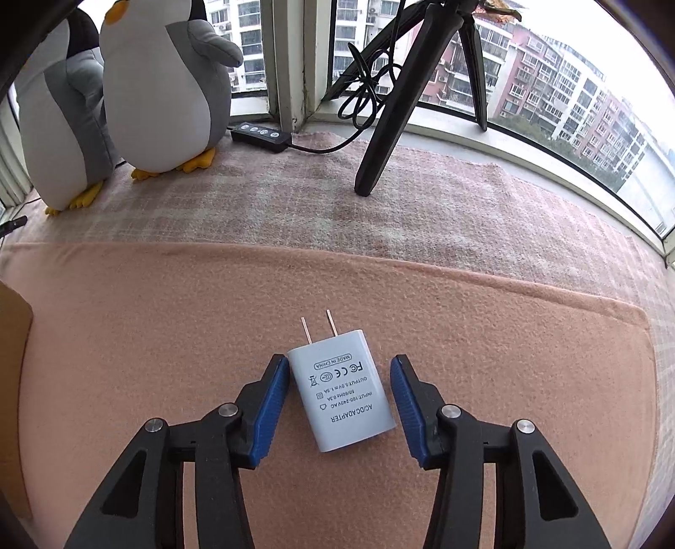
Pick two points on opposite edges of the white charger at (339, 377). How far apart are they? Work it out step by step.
True size: about 3.4 cm
Edges: (299, 392), (374, 365)
Size in the image = sqrt((374 - 299)^2 + (392 - 365)^2) = 80 px
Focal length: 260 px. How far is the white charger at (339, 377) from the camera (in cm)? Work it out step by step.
Depth = focal length * true size / size in the image = 260 * 3.4 / 80 = 11.1 cm
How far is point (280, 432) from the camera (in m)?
0.112
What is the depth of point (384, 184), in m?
0.194
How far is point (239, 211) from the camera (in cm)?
17.3
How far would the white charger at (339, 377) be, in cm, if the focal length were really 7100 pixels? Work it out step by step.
Depth = focal length * true size / size in the image = 7100 * 3.4 / 80 = 301.8 cm
